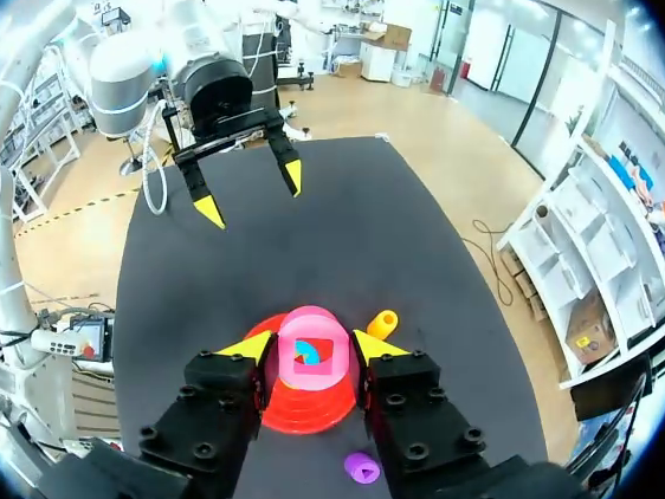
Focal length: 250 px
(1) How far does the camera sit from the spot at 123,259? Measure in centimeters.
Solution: about 36.6 centimeters
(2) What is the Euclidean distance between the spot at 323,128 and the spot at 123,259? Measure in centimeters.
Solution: about 212.8 centimeters
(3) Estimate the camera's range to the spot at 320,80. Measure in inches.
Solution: about 116.8 inches
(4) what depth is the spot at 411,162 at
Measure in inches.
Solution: about 75.2 inches
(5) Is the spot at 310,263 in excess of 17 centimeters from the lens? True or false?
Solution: true
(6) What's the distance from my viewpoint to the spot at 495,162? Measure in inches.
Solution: about 85.3 inches
